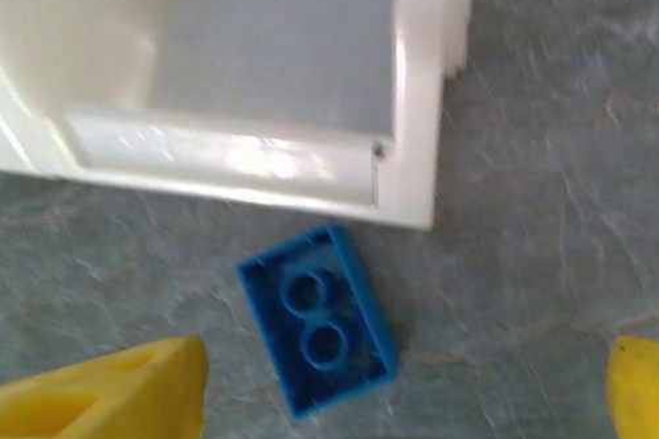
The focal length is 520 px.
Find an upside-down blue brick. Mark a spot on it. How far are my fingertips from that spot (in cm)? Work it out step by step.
Where the fingertips would meet: pixel (408, 362), depth ≈ 9.3 cm
Upside-down blue brick: pixel (318, 319), depth ≈ 15.2 cm
Ahead = object depth − fingertip depth = 15.2 − 9.3 = 5.9 cm
Right of the fingertips ≈ -2.6 cm
Down from the fingertips ≈ 0.9 cm
Total distance = √(ahead² + right² + down²) = √(5.9² + (-2.6)² + 0.9²) = 6.5 cm
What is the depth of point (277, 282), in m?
0.16
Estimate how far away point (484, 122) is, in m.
0.17
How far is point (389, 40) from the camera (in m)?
0.18
